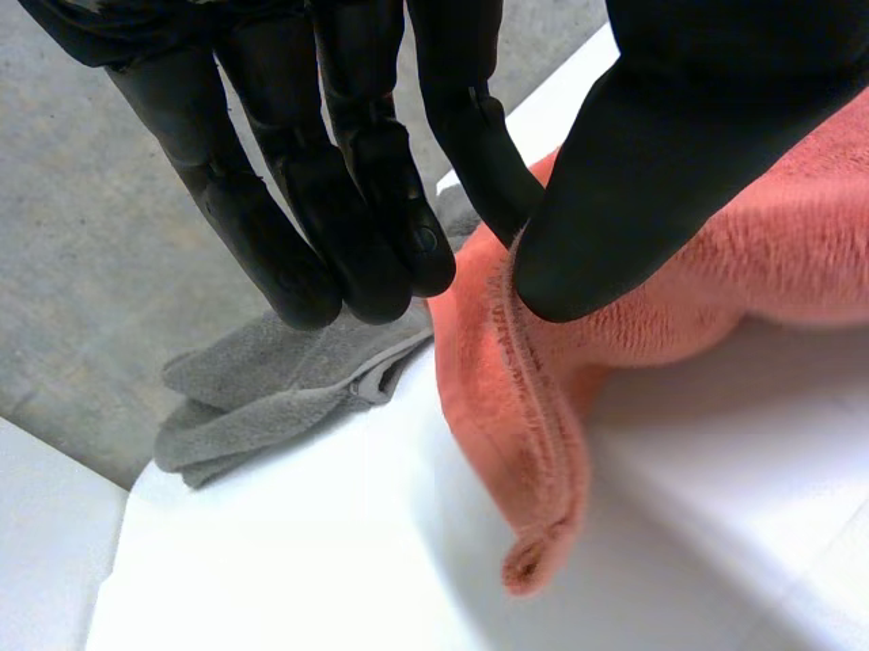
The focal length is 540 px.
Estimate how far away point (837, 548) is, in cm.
15.3
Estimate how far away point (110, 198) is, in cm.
52.4
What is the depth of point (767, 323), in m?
0.214
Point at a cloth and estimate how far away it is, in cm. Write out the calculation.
Location: (264, 385)
Endpoints: (260, 318), (311, 429)
Apparent span = √((311 - 260)² + (429 - 318)²) = 122 px
Physical span ≈ 9.2 cm
Distance from the camera = focal length · physical span / apparent span = 540 · 9.2 / 122 = 40.7 cm
